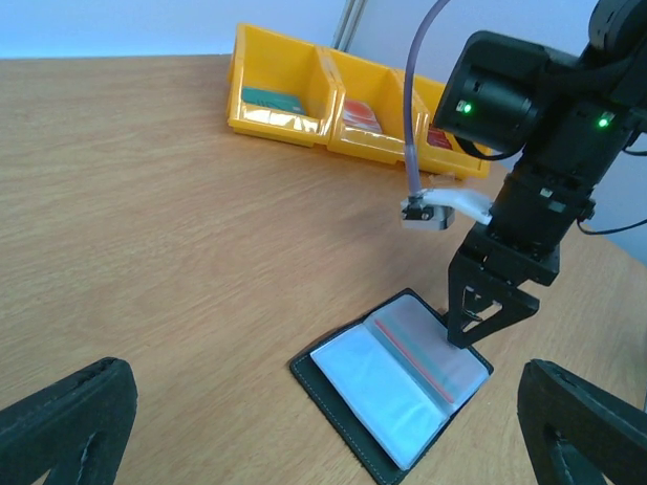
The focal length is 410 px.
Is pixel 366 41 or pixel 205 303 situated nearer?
pixel 205 303

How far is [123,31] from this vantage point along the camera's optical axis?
54.5 centimetres

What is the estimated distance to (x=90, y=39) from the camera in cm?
52.2

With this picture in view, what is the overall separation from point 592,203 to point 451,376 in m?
0.164

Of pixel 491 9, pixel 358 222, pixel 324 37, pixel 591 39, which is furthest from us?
pixel 324 37

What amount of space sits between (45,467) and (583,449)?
0.090 meters

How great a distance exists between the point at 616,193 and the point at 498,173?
0.178 m

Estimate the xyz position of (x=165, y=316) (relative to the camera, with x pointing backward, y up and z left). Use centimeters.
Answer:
(-29.2, -5.3, 11.3)

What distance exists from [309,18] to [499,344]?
674 mm

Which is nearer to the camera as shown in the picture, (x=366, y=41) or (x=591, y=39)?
(x=591, y=39)

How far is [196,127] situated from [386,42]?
19.82 inches

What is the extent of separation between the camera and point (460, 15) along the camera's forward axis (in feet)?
2.302

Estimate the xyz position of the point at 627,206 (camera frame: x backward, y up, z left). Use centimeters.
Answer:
(-63.5, 5.6, -47.6)

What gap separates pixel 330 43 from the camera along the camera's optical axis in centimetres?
85.6

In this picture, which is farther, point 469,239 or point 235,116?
point 235,116

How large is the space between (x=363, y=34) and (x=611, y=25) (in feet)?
2.238

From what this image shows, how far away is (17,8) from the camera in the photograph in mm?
449

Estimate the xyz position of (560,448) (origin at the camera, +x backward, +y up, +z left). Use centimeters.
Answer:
(-8.2, -4.1, -4.7)

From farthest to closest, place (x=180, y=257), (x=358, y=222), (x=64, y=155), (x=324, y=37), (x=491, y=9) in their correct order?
(x=324, y=37) > (x=491, y=9) > (x=358, y=222) > (x=64, y=155) > (x=180, y=257)

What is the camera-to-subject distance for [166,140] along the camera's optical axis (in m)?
0.437

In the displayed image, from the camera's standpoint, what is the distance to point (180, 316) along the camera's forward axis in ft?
0.974

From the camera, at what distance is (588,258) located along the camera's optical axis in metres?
0.571

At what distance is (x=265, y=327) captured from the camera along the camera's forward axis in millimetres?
314
